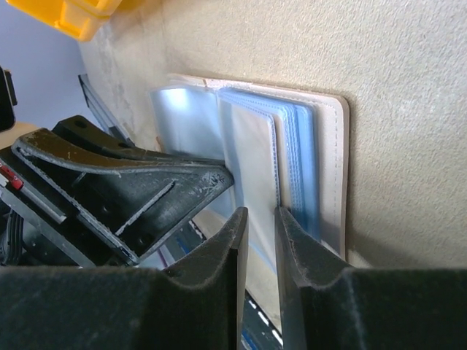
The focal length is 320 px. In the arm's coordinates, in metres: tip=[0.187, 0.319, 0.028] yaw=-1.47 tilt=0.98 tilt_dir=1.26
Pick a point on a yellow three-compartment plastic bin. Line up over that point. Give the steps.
Yellow three-compartment plastic bin: pixel (68, 17)
Going straight down, the gripper lands at: (294, 198)
Error right in the picture ≈ -0.246 m
Error up in the picture ≈ 0.067 m
Picture right, in the arm's axes = (cos(yaw), sin(yaw)) = (cos(-1.47), sin(-1.47)) = (0.101, -0.995)
Picture up, in the arm's axes = (-sin(yaw), cos(yaw)) = (0.995, 0.101)
Move = error right · picture right + error up · picture up = -0.246 · (0.101, -0.995) + 0.067 · (0.995, 0.101) = (0.042, 0.252) m
Goal = tip + move = (0.187, 0.319) + (0.042, 0.252) = (0.229, 0.571) m
Length of the move = √(0.042² + 0.252²) = 0.255 m
Lined up to begin with (within 0.02 m)? 0.255 ≥ 0.02, so no
